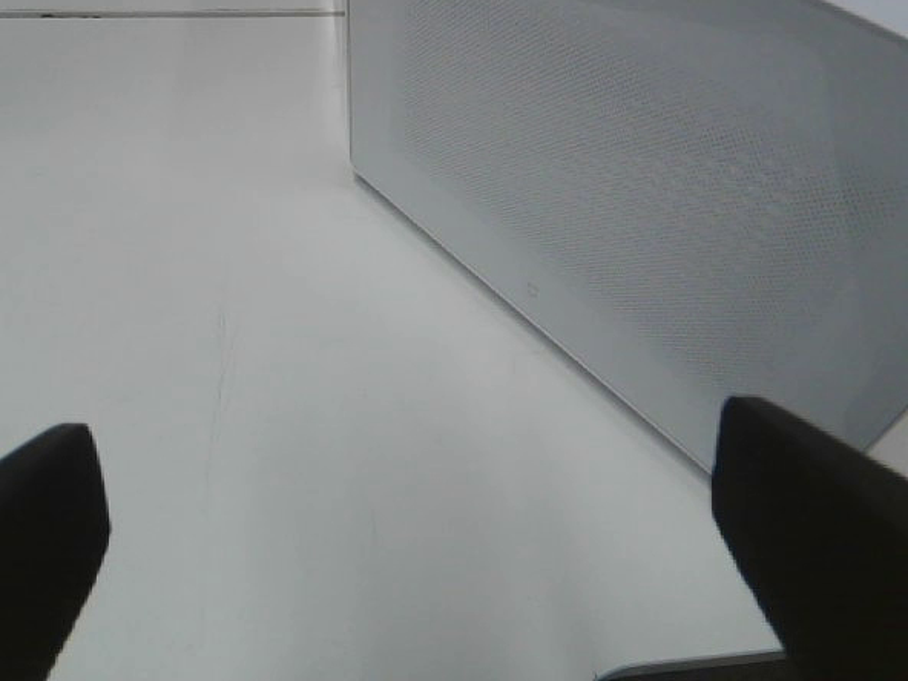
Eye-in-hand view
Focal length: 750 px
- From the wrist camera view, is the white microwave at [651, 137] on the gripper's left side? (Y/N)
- N
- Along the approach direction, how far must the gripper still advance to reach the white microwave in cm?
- Around 22.6 cm forward.
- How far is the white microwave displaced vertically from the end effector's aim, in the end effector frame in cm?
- Estimate: 1.3 cm up.
